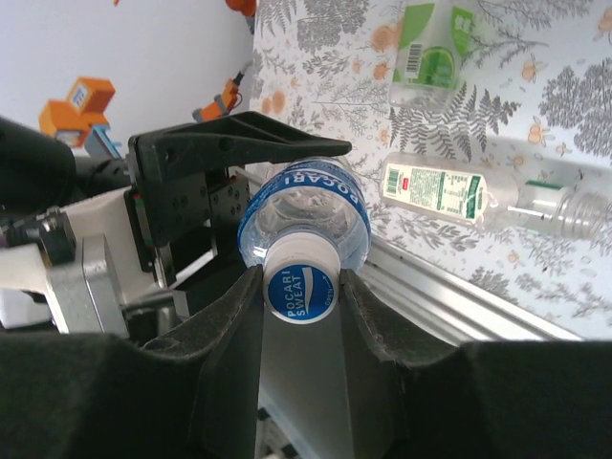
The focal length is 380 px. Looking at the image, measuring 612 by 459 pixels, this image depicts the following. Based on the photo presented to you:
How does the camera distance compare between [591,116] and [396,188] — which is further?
[396,188]

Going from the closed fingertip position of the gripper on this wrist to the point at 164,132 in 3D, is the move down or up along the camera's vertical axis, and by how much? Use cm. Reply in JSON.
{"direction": "up", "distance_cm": 6.6}

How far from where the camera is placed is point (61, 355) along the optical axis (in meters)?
0.033

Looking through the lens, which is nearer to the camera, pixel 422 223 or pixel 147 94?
pixel 422 223

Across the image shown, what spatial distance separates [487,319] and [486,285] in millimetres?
39

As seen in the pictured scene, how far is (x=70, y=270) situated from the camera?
152 millimetres

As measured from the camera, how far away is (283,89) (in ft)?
2.133

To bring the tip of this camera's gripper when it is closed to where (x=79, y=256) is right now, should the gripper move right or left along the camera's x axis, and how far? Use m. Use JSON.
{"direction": "left", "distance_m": 0.095}

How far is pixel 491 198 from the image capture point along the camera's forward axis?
326 millimetres

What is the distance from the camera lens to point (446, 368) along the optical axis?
0.143 ft

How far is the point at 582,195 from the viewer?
0.961 feet

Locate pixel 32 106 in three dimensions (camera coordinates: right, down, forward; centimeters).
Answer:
(-43.2, -19.1, 58.5)

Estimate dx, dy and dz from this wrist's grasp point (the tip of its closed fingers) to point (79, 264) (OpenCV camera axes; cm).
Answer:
(-9.3, -0.4, 0.5)

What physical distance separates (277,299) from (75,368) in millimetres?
105

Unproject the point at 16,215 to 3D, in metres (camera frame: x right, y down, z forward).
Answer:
(-0.169, -0.007, 0.217)

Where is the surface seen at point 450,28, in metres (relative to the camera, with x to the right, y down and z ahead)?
(0.137, -0.191, 0.356)

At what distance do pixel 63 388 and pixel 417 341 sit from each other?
6.3 centimetres

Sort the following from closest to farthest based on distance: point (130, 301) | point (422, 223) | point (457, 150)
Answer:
point (130, 301) < point (457, 150) < point (422, 223)

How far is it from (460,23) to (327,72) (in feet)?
0.761

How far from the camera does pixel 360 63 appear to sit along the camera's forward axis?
50.4cm

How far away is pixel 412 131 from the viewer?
452mm

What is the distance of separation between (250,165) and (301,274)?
2.143 feet

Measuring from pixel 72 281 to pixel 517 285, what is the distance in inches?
15.01

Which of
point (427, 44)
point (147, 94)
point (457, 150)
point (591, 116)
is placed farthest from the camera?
point (147, 94)

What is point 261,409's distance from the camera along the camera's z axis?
34.17 inches

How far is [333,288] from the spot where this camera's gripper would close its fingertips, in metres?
0.018

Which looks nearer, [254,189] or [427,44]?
[427,44]
